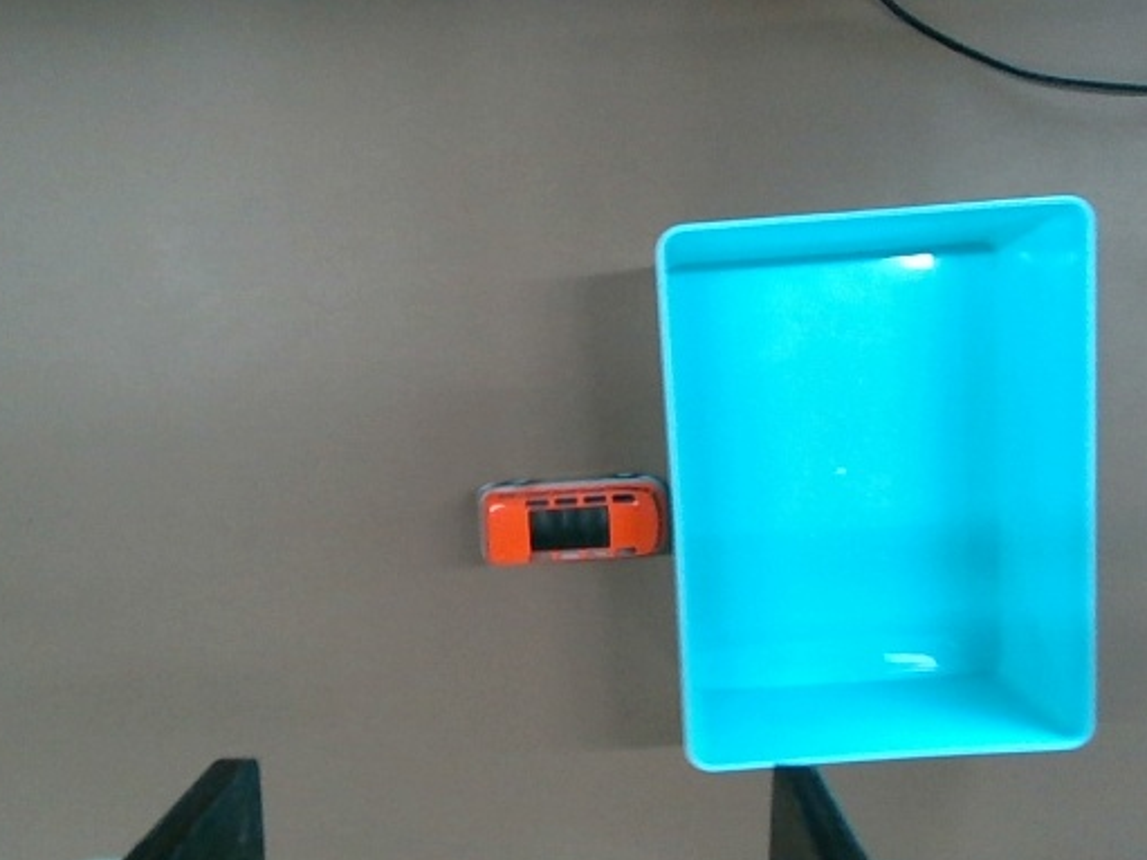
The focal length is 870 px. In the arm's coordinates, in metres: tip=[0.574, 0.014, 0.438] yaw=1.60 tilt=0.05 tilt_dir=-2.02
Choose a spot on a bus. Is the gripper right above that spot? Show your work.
Bus: pixel (571, 526)
Spot straight below the gripper: (585, 505)
Gap right in the image ≈ -0.009 m
Gap up in the image ≈ -0.013 m
Image right, in the arm's axes = (cos(yaw), sin(yaw)) = (cos(1.60), sin(1.60)) = (-0.029, 1.000)
Image up, in the arm's axes = (-sin(yaw), cos(yaw)) = (-1.000, -0.029)
Move = gap right · image right + gap up · image up = -0.009 · (-0.029, 1.000) + (-0.013) · (-1.000, -0.029) = (0.013, -0.009) m
Target = tip + move = (0.574, 0.014) + (0.013, -0.009) = (0.587, 0.005) m
Distance to move = √(0.013² + (-0.009)²) = 0.016 m
Lined up (within 0.02 m)? 0.016 < 0.02, so yes
